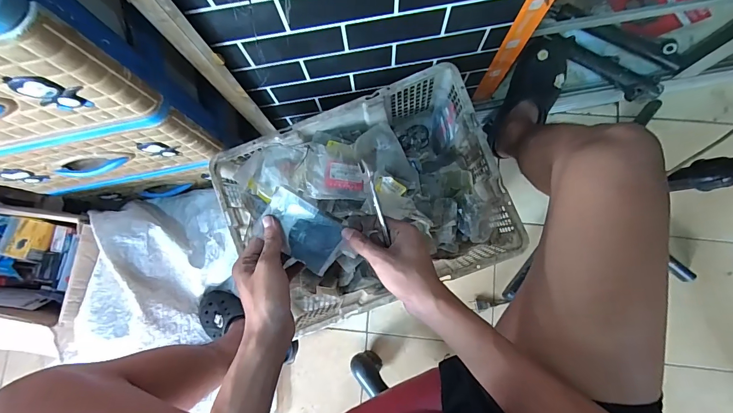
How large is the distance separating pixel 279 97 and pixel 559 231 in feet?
1.768

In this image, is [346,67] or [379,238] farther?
[346,67]

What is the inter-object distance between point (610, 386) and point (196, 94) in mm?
805

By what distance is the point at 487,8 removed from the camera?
0.534 m

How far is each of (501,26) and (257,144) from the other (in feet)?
1.506

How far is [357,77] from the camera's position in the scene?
2.238ft

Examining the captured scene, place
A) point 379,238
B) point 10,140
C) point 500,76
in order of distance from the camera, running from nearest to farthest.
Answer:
point 379,238 < point 10,140 < point 500,76

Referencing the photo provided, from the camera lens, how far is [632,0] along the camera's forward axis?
925 mm

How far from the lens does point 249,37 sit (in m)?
0.510

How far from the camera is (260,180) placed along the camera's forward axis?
2.232 ft

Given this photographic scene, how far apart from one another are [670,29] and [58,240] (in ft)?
5.075

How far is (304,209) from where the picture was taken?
0.425m

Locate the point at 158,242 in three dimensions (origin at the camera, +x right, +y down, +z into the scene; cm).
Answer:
(-44.6, 7.6, 77.9)

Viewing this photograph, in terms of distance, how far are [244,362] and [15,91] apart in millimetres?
388

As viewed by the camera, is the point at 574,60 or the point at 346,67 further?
the point at 574,60

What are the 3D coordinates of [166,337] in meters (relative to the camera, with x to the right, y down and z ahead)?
(-0.439, 0.287, 0.798)

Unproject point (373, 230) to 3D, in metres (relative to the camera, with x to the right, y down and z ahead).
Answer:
(0.009, 0.029, 0.441)

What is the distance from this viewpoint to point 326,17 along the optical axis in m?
0.498

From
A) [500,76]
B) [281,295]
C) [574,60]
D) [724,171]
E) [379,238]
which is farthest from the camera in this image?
[574,60]

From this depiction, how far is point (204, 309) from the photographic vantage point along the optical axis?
0.892 m

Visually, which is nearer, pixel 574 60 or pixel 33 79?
pixel 33 79

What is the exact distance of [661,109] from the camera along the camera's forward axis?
96.3 cm

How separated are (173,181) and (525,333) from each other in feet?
2.552
